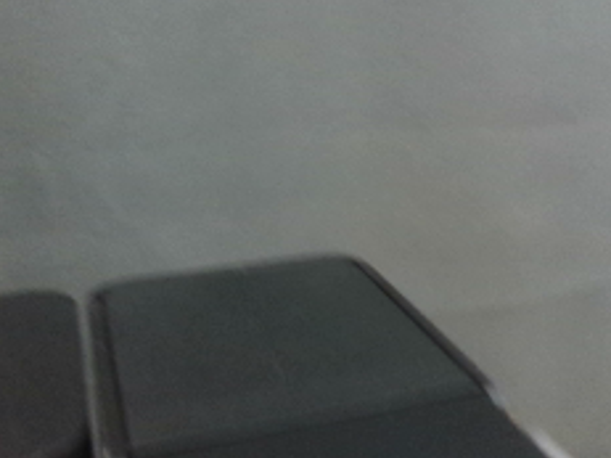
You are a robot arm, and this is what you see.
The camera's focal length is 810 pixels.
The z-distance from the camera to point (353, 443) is 0.23 metres.
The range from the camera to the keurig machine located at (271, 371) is 0.27 metres.
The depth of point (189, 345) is 0.29 metres.
